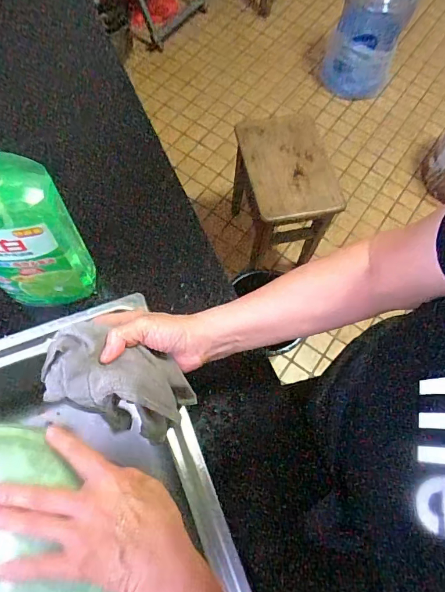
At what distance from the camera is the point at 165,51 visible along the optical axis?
5.675 feet

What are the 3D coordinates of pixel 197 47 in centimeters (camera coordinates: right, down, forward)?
(-10.8, -105.3, 176.2)

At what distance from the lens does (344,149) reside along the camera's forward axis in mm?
1534

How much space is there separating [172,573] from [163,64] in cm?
184.7

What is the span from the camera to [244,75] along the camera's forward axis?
5.609 feet

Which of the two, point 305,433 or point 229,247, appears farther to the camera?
point 229,247

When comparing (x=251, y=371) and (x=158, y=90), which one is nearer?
(x=251, y=371)

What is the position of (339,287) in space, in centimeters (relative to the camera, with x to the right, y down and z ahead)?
(10.6, -0.6, 36.9)

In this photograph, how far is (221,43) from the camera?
175.8 centimetres

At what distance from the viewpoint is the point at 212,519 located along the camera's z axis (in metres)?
0.44

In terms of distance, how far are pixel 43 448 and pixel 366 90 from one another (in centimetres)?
174.0

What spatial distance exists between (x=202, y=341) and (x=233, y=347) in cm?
3.4

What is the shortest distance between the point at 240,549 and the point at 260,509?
46 millimetres

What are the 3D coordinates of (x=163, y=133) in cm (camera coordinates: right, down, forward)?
(-23.0, -62.9, 160.0)

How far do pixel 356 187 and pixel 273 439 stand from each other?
4.039 feet

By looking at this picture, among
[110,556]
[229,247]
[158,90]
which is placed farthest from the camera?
[158,90]

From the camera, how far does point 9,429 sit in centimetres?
34.5

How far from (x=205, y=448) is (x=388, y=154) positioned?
142.0 centimetres

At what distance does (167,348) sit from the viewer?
1.275 ft

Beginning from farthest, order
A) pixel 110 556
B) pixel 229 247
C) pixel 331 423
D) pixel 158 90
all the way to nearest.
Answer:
1. pixel 158 90
2. pixel 229 247
3. pixel 331 423
4. pixel 110 556

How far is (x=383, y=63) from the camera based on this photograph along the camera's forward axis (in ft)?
5.05

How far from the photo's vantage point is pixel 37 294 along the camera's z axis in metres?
0.50

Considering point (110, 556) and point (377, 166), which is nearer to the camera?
point (110, 556)
